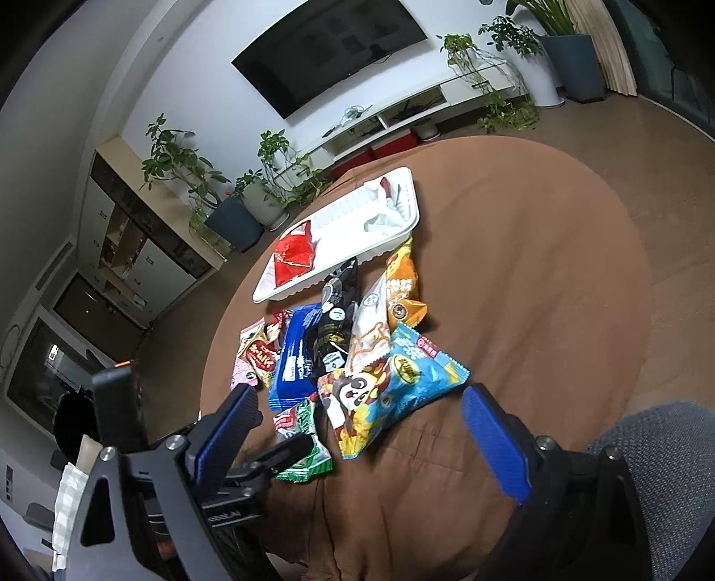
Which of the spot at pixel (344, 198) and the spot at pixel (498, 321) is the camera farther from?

spot at pixel (344, 198)

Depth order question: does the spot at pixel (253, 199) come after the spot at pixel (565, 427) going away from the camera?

Yes.

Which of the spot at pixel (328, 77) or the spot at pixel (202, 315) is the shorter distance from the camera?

spot at pixel (328, 77)

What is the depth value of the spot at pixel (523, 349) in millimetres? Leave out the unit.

162

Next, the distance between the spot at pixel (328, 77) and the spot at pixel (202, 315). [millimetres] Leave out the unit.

2261

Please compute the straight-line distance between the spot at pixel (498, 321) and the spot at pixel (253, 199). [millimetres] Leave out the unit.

2290

